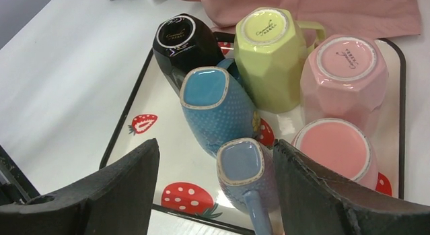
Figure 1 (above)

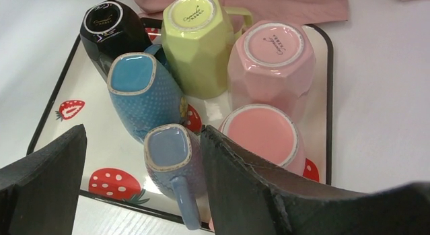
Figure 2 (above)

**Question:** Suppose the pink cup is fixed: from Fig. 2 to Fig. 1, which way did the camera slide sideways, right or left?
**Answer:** left

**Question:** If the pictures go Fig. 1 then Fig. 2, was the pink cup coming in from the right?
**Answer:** yes

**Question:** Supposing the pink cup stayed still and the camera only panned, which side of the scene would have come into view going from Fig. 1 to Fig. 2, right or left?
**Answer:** right

